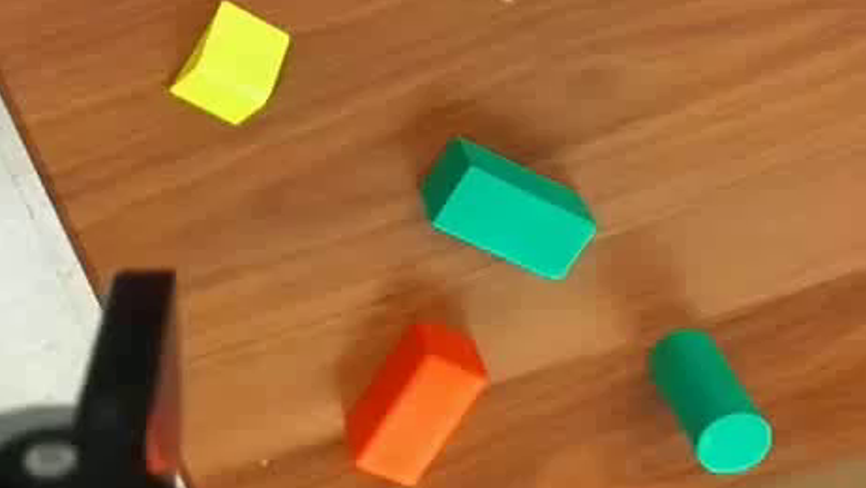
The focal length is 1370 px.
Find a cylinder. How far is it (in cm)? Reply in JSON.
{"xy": [730, 434], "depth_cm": 55.9}
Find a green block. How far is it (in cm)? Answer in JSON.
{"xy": [514, 213], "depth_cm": 53.1}
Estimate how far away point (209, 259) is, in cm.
56.0
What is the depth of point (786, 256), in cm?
59.1
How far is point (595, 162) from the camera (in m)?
0.559
